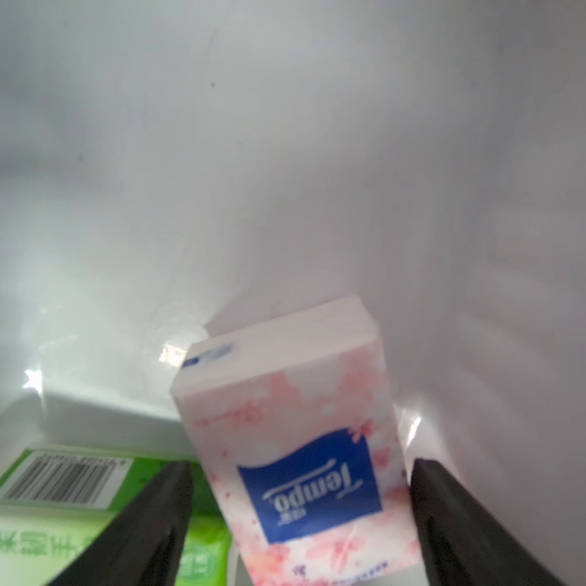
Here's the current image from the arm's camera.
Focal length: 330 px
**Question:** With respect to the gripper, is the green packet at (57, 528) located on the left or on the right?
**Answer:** left

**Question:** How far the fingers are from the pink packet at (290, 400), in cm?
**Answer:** 3 cm

